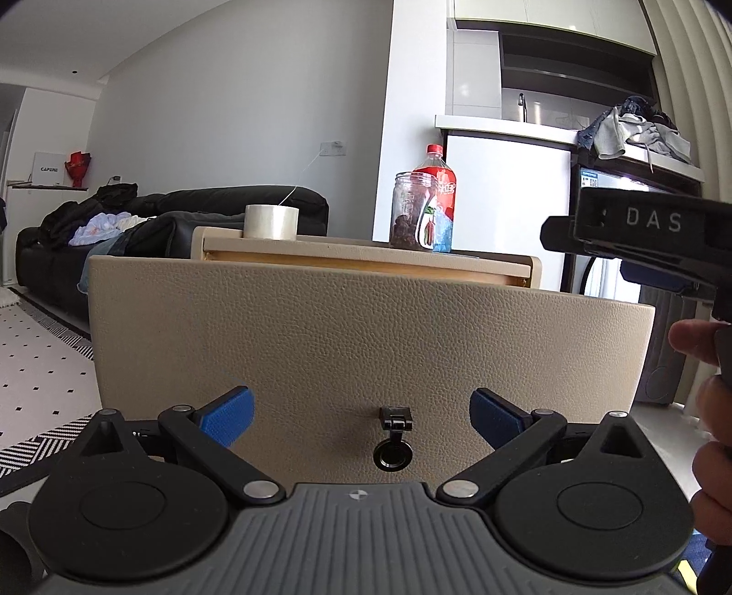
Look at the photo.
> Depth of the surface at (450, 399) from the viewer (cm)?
19.3 cm.
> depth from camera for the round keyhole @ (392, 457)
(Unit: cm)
18.1 cm.
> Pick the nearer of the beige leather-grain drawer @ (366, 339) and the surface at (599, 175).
The beige leather-grain drawer @ (366, 339).
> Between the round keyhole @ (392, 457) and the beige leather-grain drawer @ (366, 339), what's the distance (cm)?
6.9 cm.
